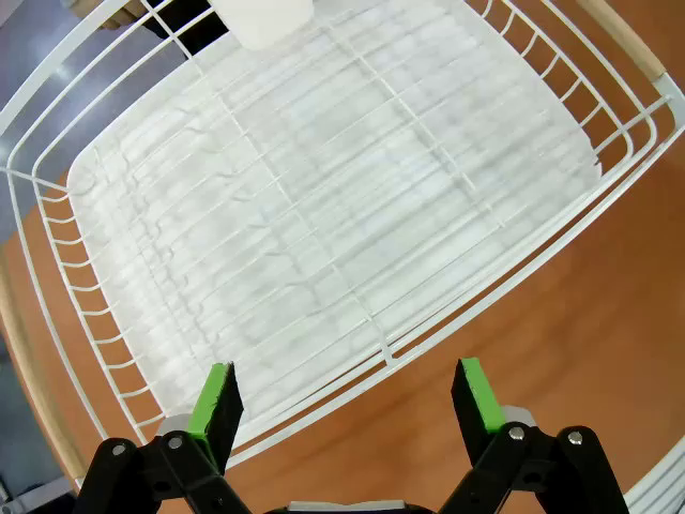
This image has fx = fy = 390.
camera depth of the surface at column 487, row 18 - 30.2 centimeters
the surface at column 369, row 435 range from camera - 28.0 centimeters
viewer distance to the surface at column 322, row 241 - 30.2 centimeters
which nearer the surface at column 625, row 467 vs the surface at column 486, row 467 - The surface at column 486, row 467
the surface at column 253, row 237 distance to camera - 31.0 centimeters
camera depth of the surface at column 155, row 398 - 30.7 centimeters
